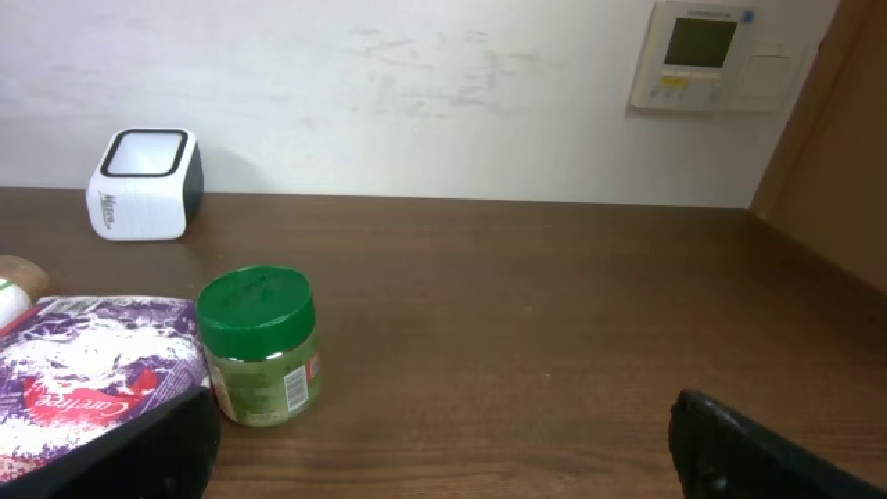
Which way would you flick the green-capped jar located at (257, 302), left or right from the camera's view, to shrink its gap to the purple-and-white packet located at (100, 352)?
A) left
B) right
A)
For the shortest reach from an image edge to the green-capped jar located at (257, 302), should the arm enter from the right or left edge?
A) right
B) left
B)
